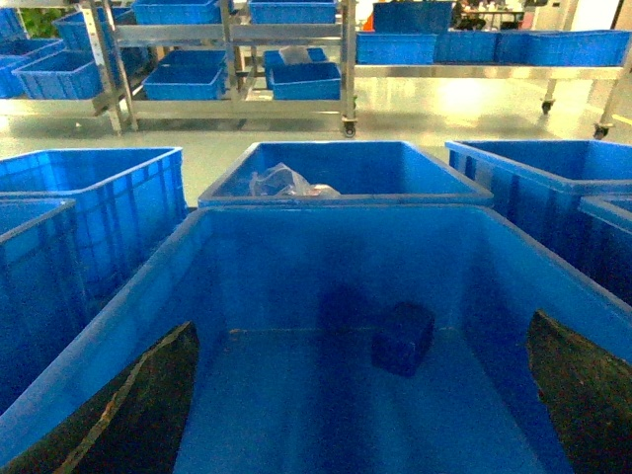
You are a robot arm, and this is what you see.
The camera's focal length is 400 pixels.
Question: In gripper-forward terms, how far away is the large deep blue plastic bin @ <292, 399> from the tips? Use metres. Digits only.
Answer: 0.183

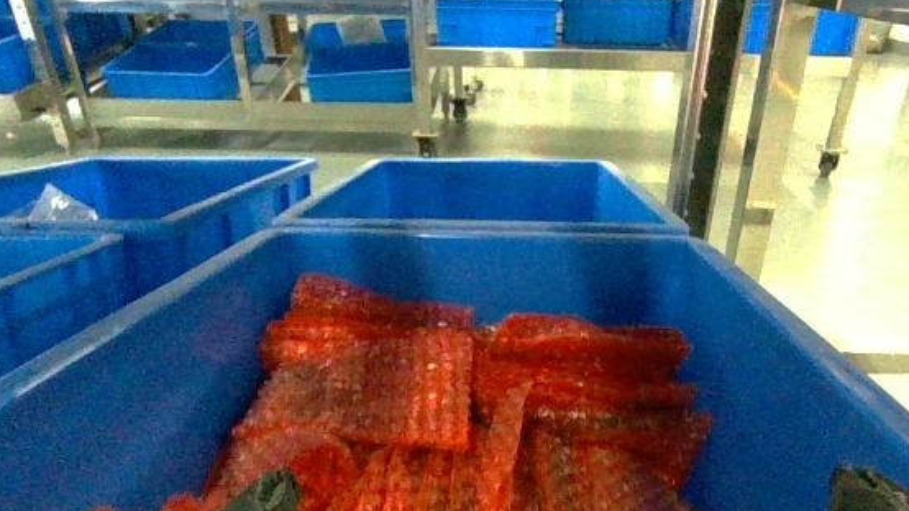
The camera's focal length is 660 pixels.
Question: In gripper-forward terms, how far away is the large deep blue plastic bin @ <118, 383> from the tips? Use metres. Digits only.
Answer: 0.176

